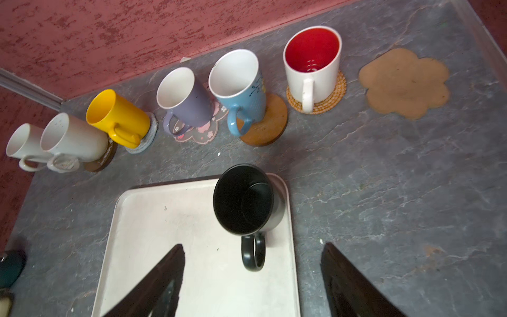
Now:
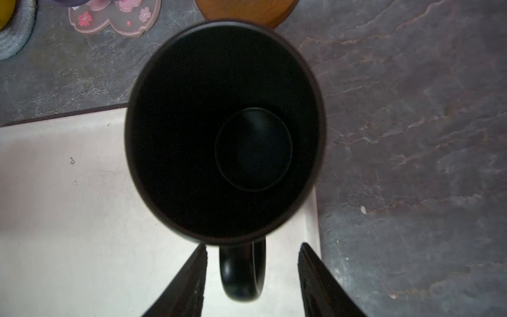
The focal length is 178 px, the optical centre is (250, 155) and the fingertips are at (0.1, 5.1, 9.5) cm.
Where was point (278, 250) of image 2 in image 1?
[274, 264]
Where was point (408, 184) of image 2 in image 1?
[344, 226]
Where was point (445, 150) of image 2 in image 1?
[362, 208]
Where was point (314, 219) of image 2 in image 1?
[292, 244]
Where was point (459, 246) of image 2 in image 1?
[375, 265]
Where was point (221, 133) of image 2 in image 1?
[243, 196]
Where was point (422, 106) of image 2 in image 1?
[348, 184]
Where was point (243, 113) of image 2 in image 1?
[254, 186]
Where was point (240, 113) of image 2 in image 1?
[253, 186]
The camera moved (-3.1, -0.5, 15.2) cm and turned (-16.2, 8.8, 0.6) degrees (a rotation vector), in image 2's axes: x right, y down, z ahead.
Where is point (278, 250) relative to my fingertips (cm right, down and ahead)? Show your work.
In image 1: (274, 264)
Lens distortion: small, but non-square pixels can throw off triangulation
Estimated depth: about 15.4 cm
Right of the camera: about 2.5 cm
Down from the camera: about 7.7 cm
Offset = (right, down, depth) - fingertips = (2.5, 7.7, 15.4) - (0.1, 5.1, 9.5) = (2.4, 2.6, 5.9) cm
Between the fingers? no
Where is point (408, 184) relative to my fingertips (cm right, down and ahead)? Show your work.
In image 1: (344, 226)
Lens distortion: small
With the camera's turn undone = (344, 226) rotated by (16.2, -8.8, -0.6) degrees = (307, 169)
Disparity in x = 307 - 408 = -101 px
Pixels from centre = 307 - 250 = 57 px
Depth = (focal length * move right - pixels from centre * move ahead) / disparity = (178 * (-3.1) - 57 * 15.2) / (-101) = (-551.8 - 866.4) / (-101) = -1418.2 / (-101) = 14.0 cm
Right of the camera: about 12.5 cm
Down from the camera: about 2.1 cm
Offset = (right, down, depth) - fingertips = (12.5, 2.1, 14.0) - (0.1, 5.1, 9.5) = (12.4, -3.0, 4.5) cm
Between the fingers? no
